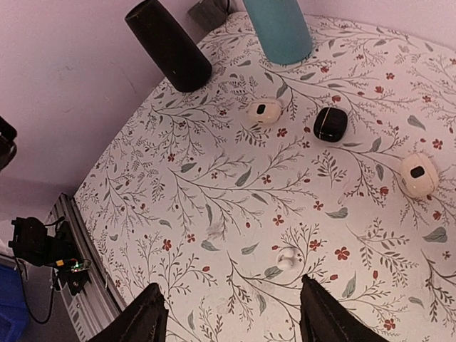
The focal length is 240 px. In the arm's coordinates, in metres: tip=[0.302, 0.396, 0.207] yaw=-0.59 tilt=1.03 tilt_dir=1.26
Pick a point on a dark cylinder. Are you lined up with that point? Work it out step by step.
Dark cylinder: pixel (160, 35)
Spot straight below the gripper: (305, 291)
Error right in the image ~ -0.154 m
Error up in the image ~ 0.412 m
Image right, in the arm's axes = (cos(yaw), sin(yaw)) = (cos(-0.59), sin(-0.59)) = (0.831, -0.556)
Image up, in the arm's axes = (-sin(yaw), cos(yaw)) = (0.556, 0.831)
Move = error right * image right + error up * image up = -0.154 * (0.831, -0.556) + 0.412 * (0.556, 0.831) = (0.101, 0.428) m
Goal = tip + move = (0.302, 0.396) + (0.101, 0.428) = (0.403, 0.824) m
Distance to move = sqrt(0.101**2 + 0.428**2) = 0.440 m
Lined up (within 0.02 m)? 0.440 >= 0.02, so no
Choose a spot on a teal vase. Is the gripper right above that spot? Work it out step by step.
Teal vase: pixel (278, 19)
Spot straight below the gripper: (305, 291)
Error right in the image ~ 0.049 m, ignoring height (the point only appears left of the landing spot because of the viewpoint)
Error up in the image ~ 0.381 m
Image right, in the arm's axes = (cos(yaw), sin(yaw)) = (cos(-0.59), sin(-0.59)) = (0.831, -0.556)
Image up, in the arm's axes = (-sin(yaw), cos(yaw)) = (0.556, 0.831)
Move = error right * image right + error up * image up = 0.049 * (0.831, -0.556) + 0.381 * (0.556, 0.831) = (0.253, 0.289) m
Goal = tip + move = (0.302, 0.396) + (0.253, 0.289) = (0.555, 0.685) m
Distance to move = sqrt(0.253**2 + 0.289**2) = 0.384 m
Lined up (within 0.02 m)? 0.384 >= 0.02, so no
